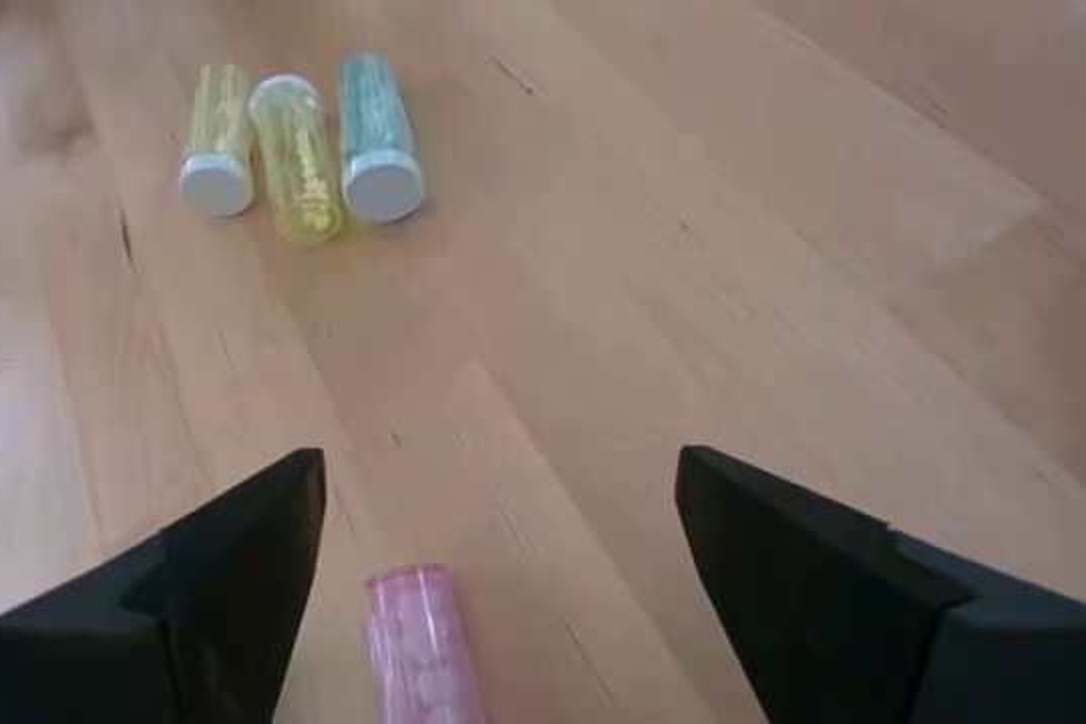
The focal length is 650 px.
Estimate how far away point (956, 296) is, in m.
0.163
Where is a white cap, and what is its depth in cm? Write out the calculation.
Pixel: (383, 182)
Edges: (342, 185), (423, 185)
Span in pixels = 423 - 342 = 81 px
True span ≈ 2.7 cm
Depth = focal length * true span / span in pixels = 650 * 2.7 / 81 = 21.7 cm
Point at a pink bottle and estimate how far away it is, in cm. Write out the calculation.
Pixel: (427, 692)
Edges: (371, 656), (466, 642)
Span in pixels = sqrt((466 - 371)^2 + (656 - 642)^2) = 96 px
True span ≈ 2.6 cm
Depth = focal length * true span / span in pixels = 650 * 2.6 / 96 = 17.6 cm
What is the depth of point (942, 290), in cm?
16.5
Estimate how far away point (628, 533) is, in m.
0.169
